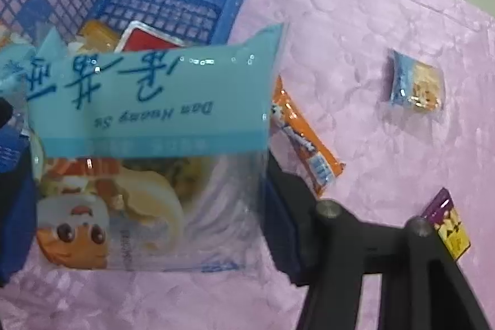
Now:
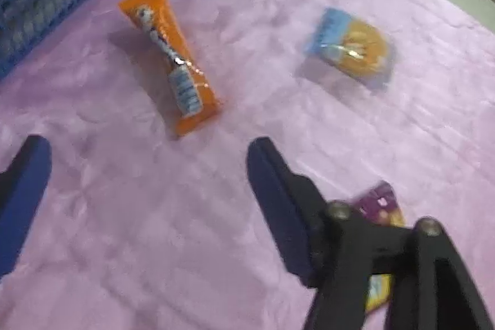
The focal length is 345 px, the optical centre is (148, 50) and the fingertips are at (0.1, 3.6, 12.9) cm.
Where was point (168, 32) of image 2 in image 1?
[300, 126]
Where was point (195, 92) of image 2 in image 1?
[329, 169]
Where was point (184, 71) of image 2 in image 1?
[320, 156]
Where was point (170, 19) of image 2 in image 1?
[298, 112]
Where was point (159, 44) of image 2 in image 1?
[295, 137]
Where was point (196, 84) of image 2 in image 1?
[329, 164]
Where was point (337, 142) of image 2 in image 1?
[412, 168]
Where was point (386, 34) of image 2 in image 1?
[434, 65]
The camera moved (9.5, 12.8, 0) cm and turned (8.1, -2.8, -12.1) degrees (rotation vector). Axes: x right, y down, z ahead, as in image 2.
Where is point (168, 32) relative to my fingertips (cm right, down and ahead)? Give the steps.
Match in image 1: (300, 126)
Lens distortion: large, but it mostly cancels out here
With the camera's turn undone = (300, 126) rotated by (-8.1, 2.8, 12.1) degrees = (302, 216)
Disparity in y = 216 − 32 = 184 px
Pixels from centre = 216 − 50 = 166 px
Depth = (focal length × move down − pixels from centre × move ahead) ÷ disparity = (345 × 12.8 − 166 × 0) ÷ 184 = (4416 − 0) ÷ 184 = 4416 ÷ 184 = 24.0 cm
Right of the camera = (x − centre x) × depth ÷ focal length = (168 − 148) × 24.0 ÷ 345 = 1.4 cm
Down from the camera = (y − centre y) × depth ÷ focal length = (32 − 50) × 24.0 ÷ 345 = -1.3 cm
From the fingertips = (right, down, depth) − fingertips = (1.4, -1.3, 24.0) − (0.1, 3.6, 12.9) = (1.3, -4.9, 11.1) cm
Between the fingers? no
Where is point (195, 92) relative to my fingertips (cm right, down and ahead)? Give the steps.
Match in image 1: (329, 169)
Lens distortion: too large to triangulate
Estimated depth ≈ 21.2 cm
Right of the camera = (x − centre x) × depth ÷ focal length = (195 − 148) × 21.2 ÷ 345 = 2.9 cm
Down from the camera = (y − centre y) × depth ÷ focal length = (92 − 50) × 21.2 ÷ 345 = 2.6 cm
From the fingertips = (right, down, depth) − fingertips = (2.9, 2.6, 21.2) − (0.1, 3.6, 12.9) = (2.8, -1.0, 8.3) cm
Between the fingers? no
